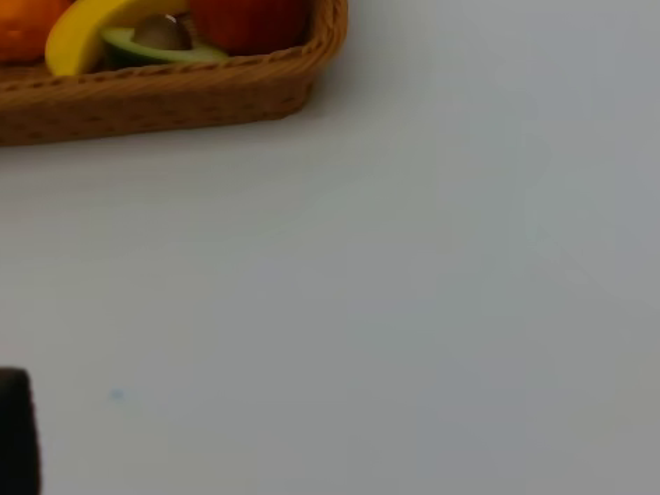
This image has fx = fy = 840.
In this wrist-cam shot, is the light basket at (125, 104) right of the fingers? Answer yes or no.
No.

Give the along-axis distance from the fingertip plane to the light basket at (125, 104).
Looks like 39.2 cm.

